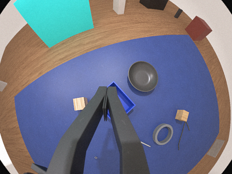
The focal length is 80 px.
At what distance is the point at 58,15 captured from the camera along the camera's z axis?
26.15 inches

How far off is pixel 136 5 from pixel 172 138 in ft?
9.048

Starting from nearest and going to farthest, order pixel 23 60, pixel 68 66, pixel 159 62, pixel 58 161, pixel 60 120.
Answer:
pixel 58 161, pixel 60 120, pixel 68 66, pixel 159 62, pixel 23 60

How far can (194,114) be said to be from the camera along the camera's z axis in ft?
1.048

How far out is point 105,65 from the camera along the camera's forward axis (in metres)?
0.348

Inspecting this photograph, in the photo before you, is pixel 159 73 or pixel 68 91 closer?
pixel 68 91

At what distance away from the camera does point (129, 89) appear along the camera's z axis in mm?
332

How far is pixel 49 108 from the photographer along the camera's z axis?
0.972ft

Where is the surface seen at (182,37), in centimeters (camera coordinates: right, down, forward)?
(51.5, -38.8, 43.7)

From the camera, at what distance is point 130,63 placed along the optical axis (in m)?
0.356

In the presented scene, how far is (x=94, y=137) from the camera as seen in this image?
286mm

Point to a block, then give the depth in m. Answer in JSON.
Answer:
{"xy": [80, 103], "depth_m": 0.271}

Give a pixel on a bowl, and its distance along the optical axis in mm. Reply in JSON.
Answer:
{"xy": [142, 76], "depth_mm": 342}

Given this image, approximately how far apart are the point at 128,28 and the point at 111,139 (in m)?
1.572

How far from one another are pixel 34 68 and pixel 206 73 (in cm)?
230.0

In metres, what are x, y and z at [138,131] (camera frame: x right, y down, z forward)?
(0.089, 0.177, 0.299)

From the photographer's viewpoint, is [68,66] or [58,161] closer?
[58,161]

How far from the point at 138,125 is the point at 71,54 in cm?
125.8

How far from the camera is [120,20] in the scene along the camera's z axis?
128.7cm
